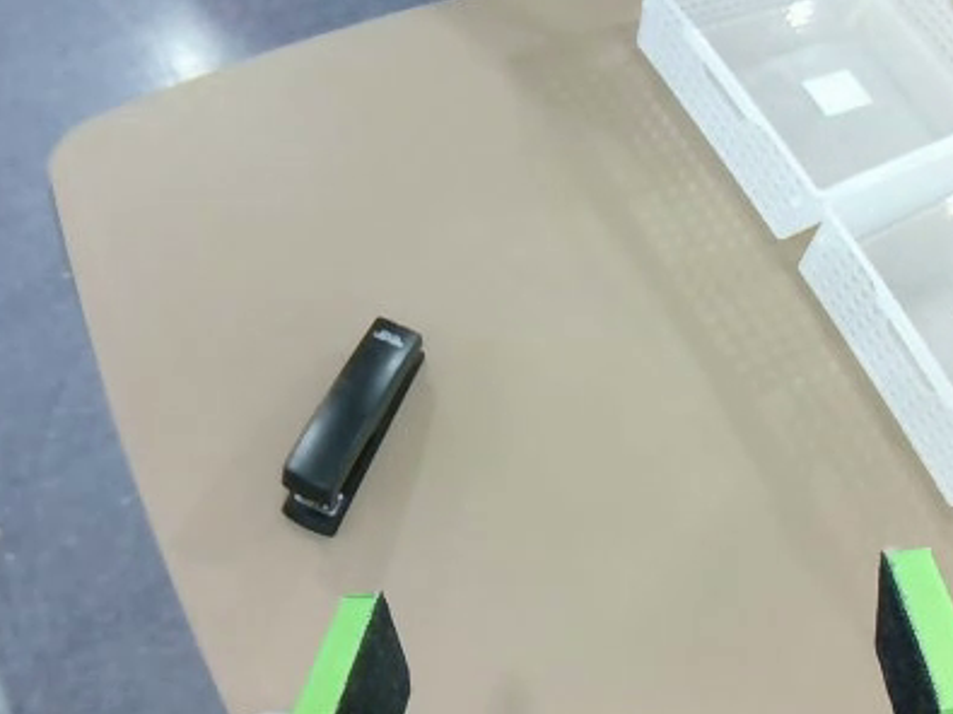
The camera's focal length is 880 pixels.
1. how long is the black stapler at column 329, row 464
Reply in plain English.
The overall length of the black stapler at column 329, row 464 works out to 11.8 cm.
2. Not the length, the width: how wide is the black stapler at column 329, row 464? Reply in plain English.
The real-world width of the black stapler at column 329, row 464 is close to 3.5 cm.
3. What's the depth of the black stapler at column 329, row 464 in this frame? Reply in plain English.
The camera sees the black stapler at column 329, row 464 at a depth of 41.9 cm.
